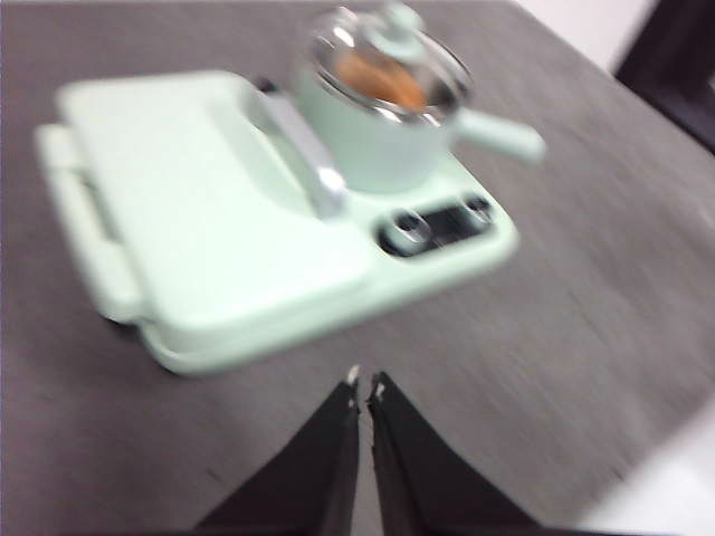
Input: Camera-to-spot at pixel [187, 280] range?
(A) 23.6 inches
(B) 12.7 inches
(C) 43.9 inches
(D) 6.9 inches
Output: (B)
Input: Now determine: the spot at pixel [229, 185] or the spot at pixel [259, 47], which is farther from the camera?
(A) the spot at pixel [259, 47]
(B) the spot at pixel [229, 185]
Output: (A)
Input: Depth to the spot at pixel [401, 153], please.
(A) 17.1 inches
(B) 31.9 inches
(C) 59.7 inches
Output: (A)
